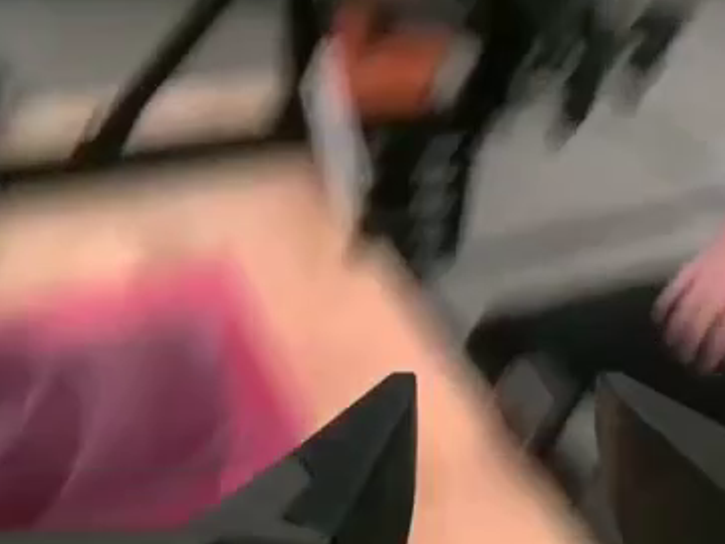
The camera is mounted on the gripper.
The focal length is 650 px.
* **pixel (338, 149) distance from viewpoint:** 703mm.
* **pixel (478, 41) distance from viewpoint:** 816mm.
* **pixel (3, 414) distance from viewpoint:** 363mm.
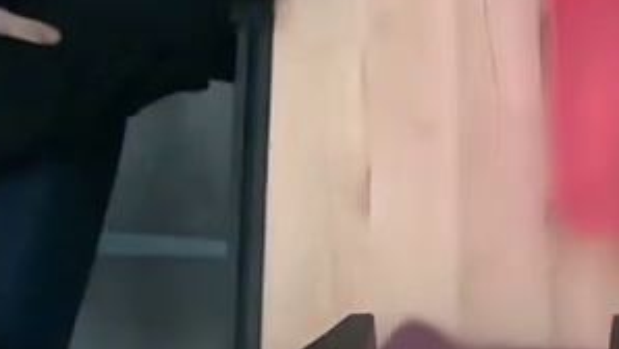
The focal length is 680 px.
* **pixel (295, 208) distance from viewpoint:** 370mm.
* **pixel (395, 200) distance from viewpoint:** 356mm.
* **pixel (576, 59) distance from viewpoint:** 347mm.
